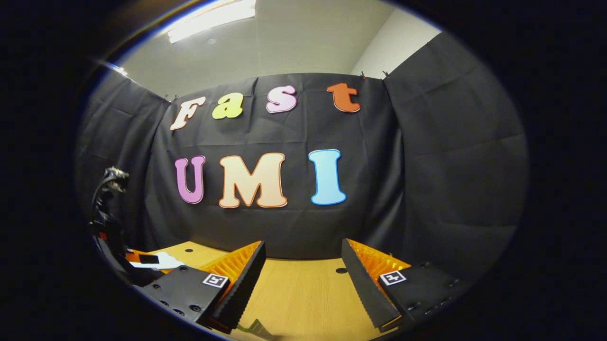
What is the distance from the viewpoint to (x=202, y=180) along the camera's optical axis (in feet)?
2.191

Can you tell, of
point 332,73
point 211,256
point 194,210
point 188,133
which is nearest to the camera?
point 211,256

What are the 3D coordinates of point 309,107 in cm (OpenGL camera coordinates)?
(4.2, 43.9, -79.0)

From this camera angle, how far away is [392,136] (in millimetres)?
775

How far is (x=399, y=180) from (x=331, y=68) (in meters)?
2.271

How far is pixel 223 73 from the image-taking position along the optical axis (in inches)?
64.11

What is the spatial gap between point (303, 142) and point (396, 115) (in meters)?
0.666

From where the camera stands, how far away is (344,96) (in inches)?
31.65

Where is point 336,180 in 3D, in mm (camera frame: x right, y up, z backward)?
(166, -33, -719)

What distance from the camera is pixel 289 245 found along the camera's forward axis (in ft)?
2.196

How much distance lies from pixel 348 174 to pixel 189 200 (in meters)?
0.859

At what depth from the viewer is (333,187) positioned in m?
0.712

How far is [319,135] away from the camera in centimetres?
76.1

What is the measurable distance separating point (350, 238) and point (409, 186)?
467 mm

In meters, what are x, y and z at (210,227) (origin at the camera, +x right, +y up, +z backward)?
(-0.490, -0.319, -0.650)

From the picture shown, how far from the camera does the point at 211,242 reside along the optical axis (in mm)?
645

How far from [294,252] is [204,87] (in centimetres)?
295.7

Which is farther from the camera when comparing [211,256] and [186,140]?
[186,140]

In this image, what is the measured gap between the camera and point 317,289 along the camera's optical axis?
419 millimetres

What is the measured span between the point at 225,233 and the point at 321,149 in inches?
27.65

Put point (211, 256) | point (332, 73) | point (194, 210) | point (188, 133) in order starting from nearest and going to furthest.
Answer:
point (211, 256) < point (194, 210) < point (188, 133) < point (332, 73)

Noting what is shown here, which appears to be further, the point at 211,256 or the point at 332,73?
the point at 332,73
